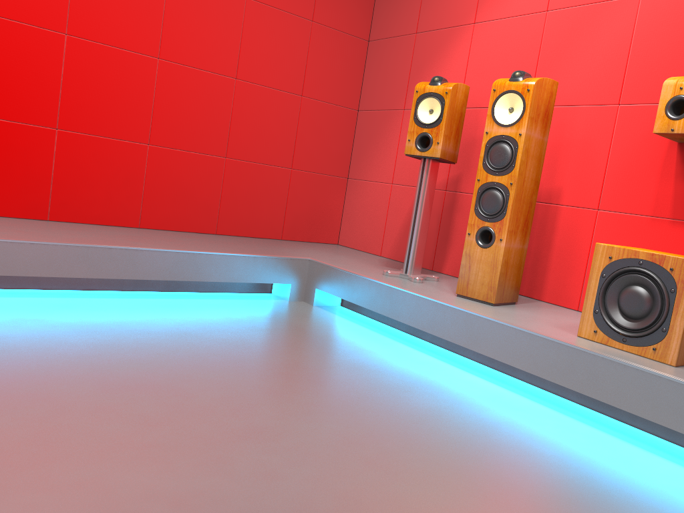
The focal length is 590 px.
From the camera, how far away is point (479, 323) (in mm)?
2380

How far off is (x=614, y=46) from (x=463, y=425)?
2037mm

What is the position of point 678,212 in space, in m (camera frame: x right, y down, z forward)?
(1.45, -0.19, 2.55)

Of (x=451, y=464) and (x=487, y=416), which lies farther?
(x=487, y=416)

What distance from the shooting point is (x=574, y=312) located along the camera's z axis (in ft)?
9.36

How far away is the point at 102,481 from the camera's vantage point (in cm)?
121

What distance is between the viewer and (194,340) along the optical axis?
229 cm

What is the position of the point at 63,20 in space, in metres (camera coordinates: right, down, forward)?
(-1.47, -1.24, 3.12)

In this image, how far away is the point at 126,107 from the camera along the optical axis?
3389 millimetres

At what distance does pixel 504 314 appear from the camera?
8.10ft

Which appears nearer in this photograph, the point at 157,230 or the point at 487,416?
the point at 487,416

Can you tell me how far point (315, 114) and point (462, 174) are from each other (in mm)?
1206

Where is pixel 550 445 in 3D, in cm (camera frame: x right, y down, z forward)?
(63, 57, 178)

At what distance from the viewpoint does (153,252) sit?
281 centimetres

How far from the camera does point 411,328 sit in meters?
2.97

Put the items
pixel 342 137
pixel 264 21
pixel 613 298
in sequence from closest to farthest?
pixel 613 298
pixel 264 21
pixel 342 137

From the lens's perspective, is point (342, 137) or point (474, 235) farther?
point (342, 137)

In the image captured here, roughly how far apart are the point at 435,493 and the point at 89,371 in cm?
109

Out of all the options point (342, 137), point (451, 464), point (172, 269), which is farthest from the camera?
point (342, 137)

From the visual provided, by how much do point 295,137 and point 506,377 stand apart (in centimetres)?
233

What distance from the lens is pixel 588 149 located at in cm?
290

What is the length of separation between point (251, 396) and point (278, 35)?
2.79 meters

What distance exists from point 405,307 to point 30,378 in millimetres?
1576
